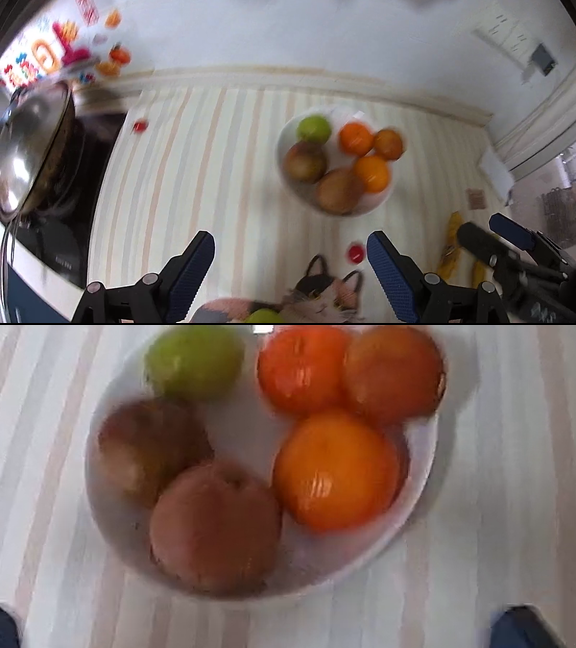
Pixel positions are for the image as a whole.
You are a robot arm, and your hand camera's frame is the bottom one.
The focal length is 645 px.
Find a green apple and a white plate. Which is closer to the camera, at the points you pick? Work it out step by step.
Green apple: at (195, 359), depth ≈ 37.9 cm
White plate: at (420, 479), depth ≈ 32.7 cm
Depths: 32.7 < 37.9
Closer: white plate
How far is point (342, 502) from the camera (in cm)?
31.2
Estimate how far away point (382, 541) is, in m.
0.315
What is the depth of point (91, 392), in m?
0.458
